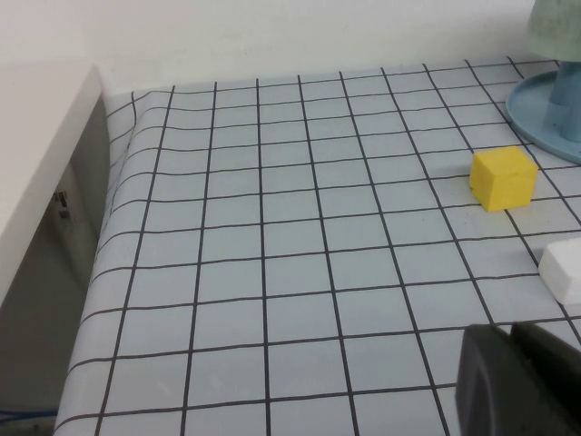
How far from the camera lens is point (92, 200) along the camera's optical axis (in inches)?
27.09

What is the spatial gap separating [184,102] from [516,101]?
38.6 centimetres

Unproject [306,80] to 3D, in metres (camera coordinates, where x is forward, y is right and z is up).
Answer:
(0.704, 0.017, 0.182)

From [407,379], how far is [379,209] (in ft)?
0.588

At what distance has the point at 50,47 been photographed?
2.202ft

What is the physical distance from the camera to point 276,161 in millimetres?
566

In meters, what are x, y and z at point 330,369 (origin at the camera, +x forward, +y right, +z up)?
(0.368, 0.025, -0.097)

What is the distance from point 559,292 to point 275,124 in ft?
1.138

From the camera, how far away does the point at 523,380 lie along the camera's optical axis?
0.292 feet

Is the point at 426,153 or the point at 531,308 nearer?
the point at 531,308

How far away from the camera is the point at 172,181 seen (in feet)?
1.788

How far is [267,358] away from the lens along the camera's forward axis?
0.377 meters

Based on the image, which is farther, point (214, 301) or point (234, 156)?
point (234, 156)

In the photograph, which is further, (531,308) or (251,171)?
(251,171)

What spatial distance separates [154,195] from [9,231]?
0.429 feet

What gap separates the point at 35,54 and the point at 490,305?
59.2 centimetres

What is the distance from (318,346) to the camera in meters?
0.382

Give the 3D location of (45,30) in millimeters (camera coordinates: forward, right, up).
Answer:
(656, -291, 228)

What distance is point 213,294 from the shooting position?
16.69 inches

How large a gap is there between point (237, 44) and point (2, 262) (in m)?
0.390

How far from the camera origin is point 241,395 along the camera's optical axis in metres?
0.356
